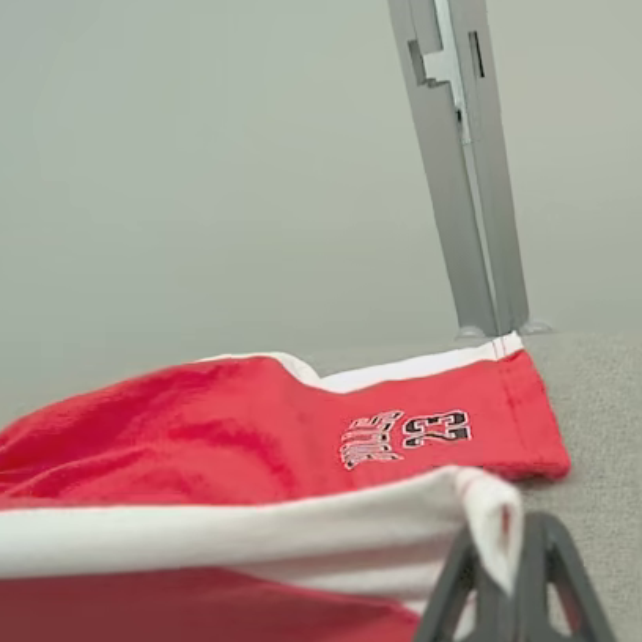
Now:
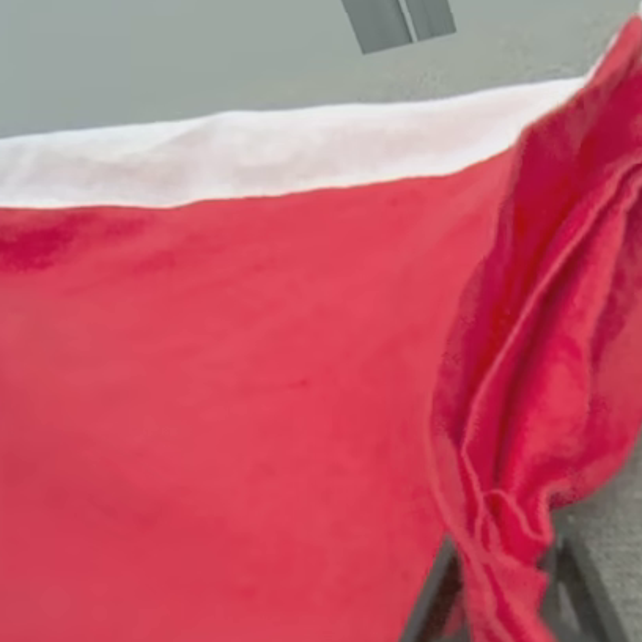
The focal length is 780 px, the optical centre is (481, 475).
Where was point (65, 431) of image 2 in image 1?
hidden
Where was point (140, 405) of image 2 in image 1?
hidden
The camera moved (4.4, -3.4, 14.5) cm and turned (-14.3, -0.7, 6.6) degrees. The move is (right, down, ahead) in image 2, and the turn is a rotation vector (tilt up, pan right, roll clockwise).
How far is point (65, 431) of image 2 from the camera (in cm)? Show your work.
Match in image 1: hidden, so can't triangulate
Depth: about 14.6 cm
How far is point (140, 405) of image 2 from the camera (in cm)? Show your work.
Match in image 1: hidden, so can't triangulate
Depth: about 14.9 cm
